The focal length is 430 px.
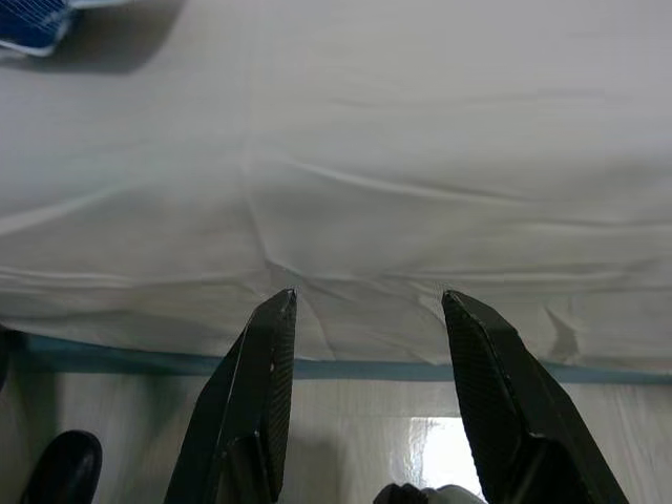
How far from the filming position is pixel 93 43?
0.179 m

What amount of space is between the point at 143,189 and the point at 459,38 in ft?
0.457

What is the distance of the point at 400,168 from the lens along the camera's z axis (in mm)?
163

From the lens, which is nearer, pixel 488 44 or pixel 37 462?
pixel 488 44

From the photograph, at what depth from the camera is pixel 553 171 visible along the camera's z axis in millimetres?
160

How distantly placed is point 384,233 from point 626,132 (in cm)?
9.5

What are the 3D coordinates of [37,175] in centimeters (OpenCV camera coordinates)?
(-12.2, -3.0, 17.3)

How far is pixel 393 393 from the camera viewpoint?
555 mm

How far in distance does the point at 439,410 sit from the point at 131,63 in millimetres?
508

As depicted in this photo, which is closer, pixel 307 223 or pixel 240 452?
pixel 240 452

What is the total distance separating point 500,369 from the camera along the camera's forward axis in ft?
0.251

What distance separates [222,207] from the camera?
0.170 metres

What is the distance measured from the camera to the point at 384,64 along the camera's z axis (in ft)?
0.556

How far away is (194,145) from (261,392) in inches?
4.87

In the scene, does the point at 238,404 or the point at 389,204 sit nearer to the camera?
the point at 238,404

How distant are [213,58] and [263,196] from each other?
6.3 centimetres

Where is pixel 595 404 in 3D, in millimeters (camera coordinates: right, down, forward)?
(325, 195, 539)

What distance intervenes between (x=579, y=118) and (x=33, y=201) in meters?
0.217

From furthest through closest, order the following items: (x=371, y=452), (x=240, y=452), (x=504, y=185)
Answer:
1. (x=371, y=452)
2. (x=504, y=185)
3. (x=240, y=452)

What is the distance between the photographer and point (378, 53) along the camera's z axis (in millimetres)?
171

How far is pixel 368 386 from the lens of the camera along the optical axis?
0.560m

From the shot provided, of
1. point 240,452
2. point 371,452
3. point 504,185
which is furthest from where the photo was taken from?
point 371,452

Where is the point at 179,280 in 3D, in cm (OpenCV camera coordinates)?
(-7.5, 1.5, 20.2)
